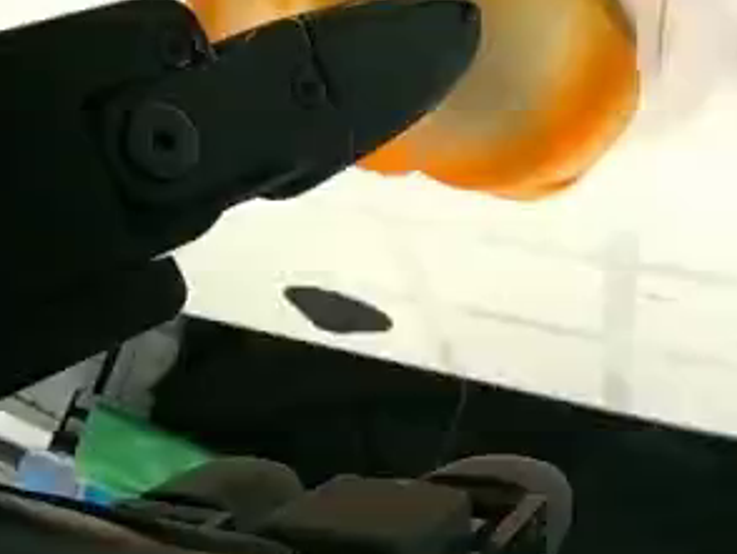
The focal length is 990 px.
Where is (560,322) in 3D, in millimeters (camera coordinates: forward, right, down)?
(417, 81, 20)

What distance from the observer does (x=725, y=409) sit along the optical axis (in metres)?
0.463

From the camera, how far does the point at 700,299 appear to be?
35.3 centimetres

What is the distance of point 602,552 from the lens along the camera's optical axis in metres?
0.798

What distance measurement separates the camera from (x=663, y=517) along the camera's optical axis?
0.797 meters

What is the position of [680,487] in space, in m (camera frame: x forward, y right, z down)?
(0.801, 0.259, 0.175)

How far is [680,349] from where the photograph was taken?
1.327 feet

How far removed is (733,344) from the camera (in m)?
0.383

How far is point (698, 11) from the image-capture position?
21.1 centimetres

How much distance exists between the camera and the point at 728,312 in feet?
1.166

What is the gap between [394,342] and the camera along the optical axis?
521 millimetres
